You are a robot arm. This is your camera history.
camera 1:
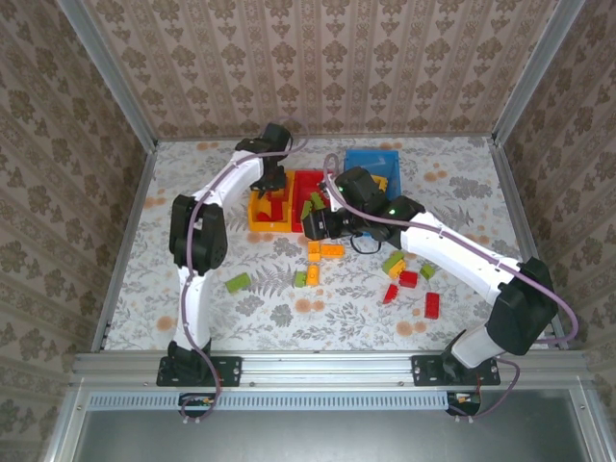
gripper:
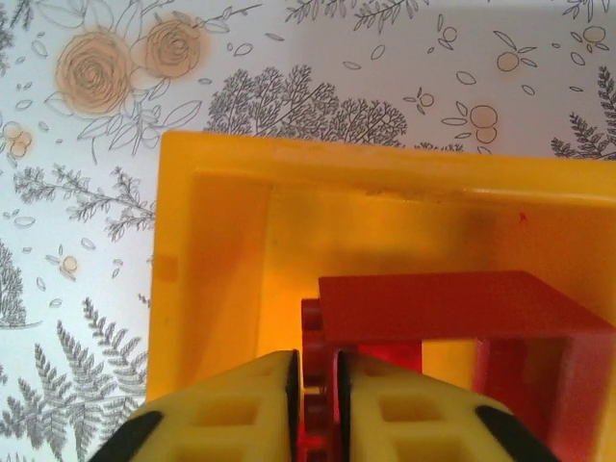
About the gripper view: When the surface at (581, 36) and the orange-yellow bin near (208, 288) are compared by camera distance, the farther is the surface at (581, 36).
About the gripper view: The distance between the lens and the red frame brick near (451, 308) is 8.9 centimeters.
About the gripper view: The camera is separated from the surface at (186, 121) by 17.3 centimeters.
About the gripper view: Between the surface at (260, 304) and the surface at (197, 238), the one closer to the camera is the surface at (197, 238).
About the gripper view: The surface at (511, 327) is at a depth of 8.0 centimeters.
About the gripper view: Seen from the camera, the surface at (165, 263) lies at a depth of 9.4 centimeters.
